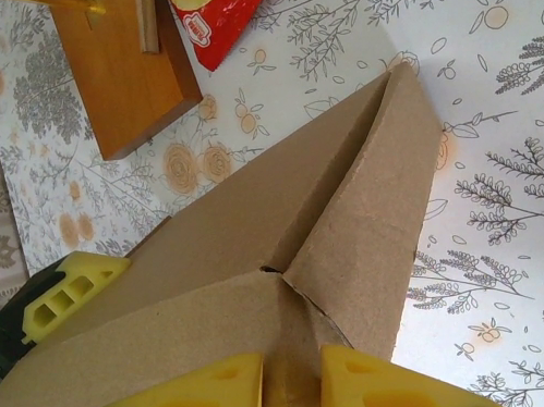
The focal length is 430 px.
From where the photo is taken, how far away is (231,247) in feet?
0.425

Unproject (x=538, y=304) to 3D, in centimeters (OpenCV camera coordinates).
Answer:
(12.2, 4.6, 18.9)

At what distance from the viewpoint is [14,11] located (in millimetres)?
447

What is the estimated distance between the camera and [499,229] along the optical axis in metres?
0.193

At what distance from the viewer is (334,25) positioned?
8.88 inches

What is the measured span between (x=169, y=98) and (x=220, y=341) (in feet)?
0.737

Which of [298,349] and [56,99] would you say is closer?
[298,349]

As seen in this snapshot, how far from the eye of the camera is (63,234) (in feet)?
1.579

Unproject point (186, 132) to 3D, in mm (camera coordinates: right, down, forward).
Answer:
(-62, -52, 316)

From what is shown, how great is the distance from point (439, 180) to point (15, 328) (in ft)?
0.757

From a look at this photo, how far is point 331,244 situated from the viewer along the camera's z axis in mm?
109

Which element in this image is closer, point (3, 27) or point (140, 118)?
point (140, 118)

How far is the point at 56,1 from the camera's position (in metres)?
0.303

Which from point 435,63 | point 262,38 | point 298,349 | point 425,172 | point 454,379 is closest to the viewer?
point 298,349

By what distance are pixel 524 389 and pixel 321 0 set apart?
0.733 feet

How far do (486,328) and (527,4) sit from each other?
0.486 feet

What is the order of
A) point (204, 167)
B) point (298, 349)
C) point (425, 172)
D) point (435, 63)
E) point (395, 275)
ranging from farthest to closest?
point (204, 167), point (435, 63), point (425, 172), point (395, 275), point (298, 349)

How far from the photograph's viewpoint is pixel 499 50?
0.179 m

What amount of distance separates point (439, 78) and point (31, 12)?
0.412m

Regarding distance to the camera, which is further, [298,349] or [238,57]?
[238,57]

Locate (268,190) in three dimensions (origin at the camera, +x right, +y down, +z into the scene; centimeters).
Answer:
(-0.1, -0.5, 15.6)

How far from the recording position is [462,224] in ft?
0.669

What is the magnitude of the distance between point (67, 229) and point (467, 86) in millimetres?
430
